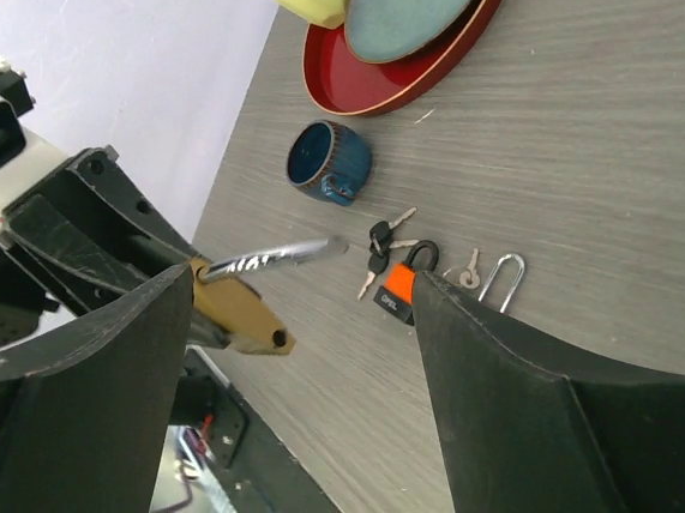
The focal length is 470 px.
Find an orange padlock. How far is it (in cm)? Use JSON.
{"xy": [394, 296], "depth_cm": 40.7}
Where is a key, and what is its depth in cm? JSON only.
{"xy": [380, 260], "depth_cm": 45.6}
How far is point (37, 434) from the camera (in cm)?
6.6
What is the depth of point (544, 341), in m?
0.09
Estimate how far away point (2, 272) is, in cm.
32.5
